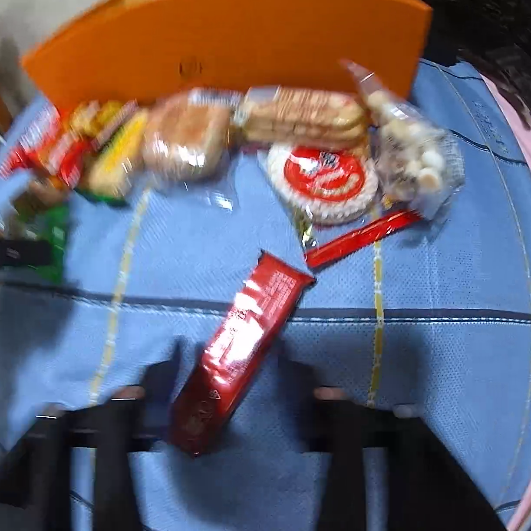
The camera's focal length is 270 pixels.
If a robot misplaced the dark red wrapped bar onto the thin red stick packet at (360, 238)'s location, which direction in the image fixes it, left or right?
Left
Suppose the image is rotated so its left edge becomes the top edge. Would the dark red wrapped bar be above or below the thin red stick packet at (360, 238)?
Above
